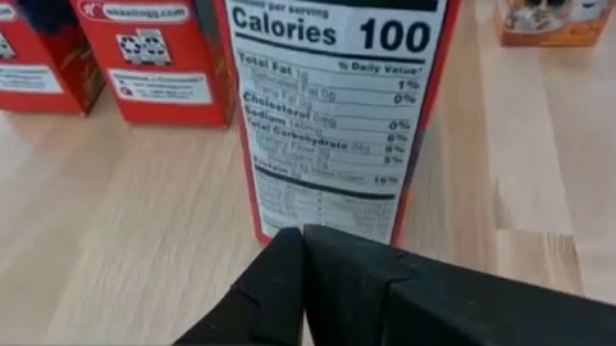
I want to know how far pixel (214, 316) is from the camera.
Roughly 6.5cm from the viewpoint.
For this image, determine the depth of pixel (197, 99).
17.4cm from the camera.
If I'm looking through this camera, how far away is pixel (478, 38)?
Its depth is about 44.3cm.
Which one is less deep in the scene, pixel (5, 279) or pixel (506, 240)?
I'd say pixel (5, 279).
